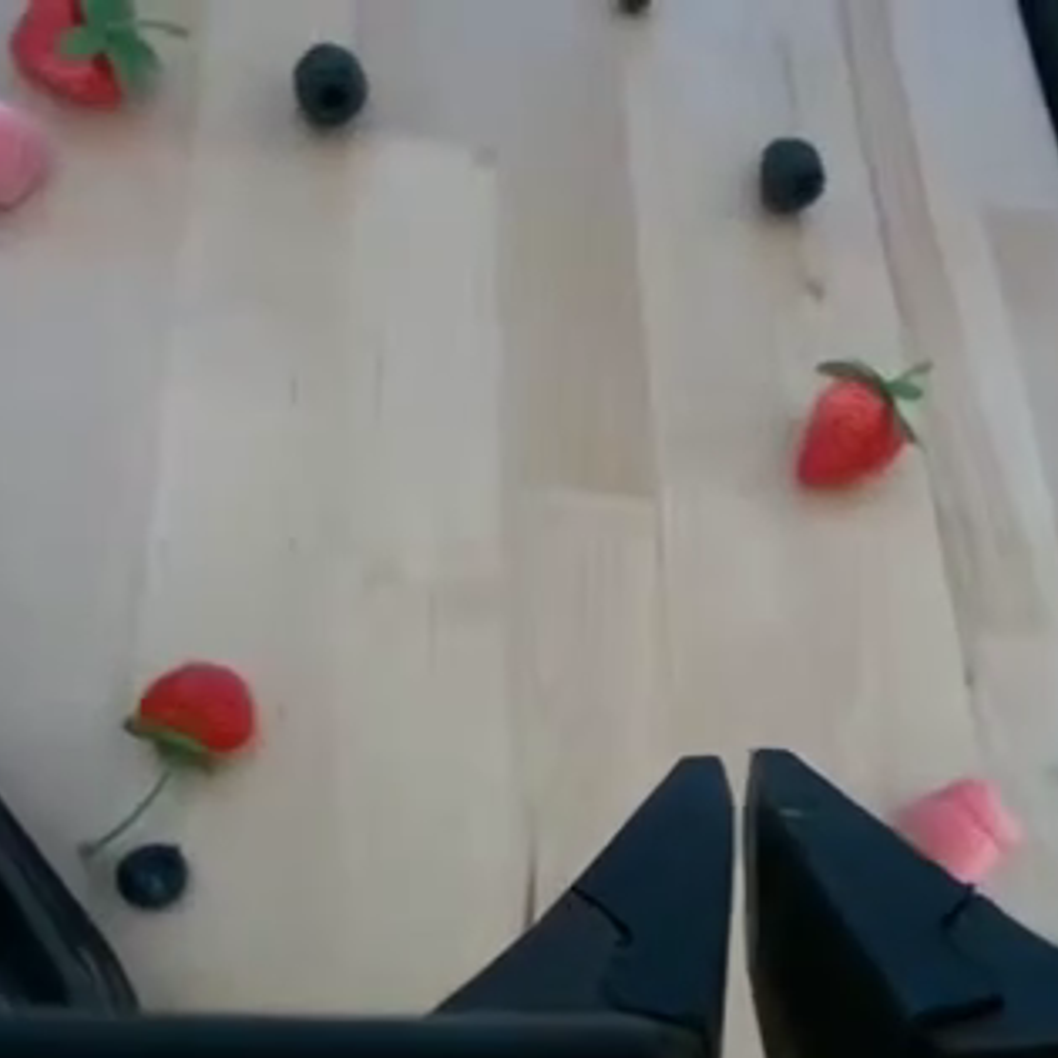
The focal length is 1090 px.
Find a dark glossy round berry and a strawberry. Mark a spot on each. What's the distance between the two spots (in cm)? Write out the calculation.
Dark glossy round berry: at (330, 72), depth ≈ 34.0 cm
Strawberry: at (861, 431), depth ≈ 33.6 cm
Gap across the image ≈ 20.1 cm
Depth gap = 34.0 - 33.6 = 0.4 cm
Total distance = sqrt(gap across the image^2 + depth gap^2) = sqrt(20.1^2 + 0.4^2) = 20.1 cm
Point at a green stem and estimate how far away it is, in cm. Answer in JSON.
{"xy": [92, 851], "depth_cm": 25.7}
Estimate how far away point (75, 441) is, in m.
0.29
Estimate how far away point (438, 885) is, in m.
0.27
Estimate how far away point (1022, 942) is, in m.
0.07
